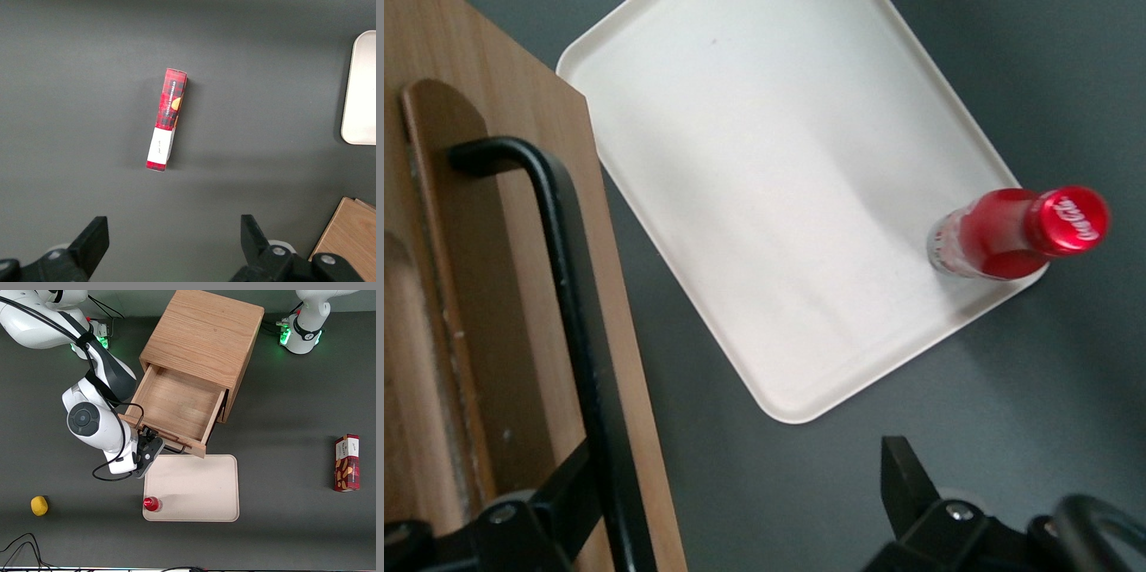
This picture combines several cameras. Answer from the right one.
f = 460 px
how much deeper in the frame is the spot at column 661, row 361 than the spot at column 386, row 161 0.287 m.
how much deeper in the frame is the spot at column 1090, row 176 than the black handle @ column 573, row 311 0.235 m.
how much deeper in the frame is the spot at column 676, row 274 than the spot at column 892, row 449 0.272 m.
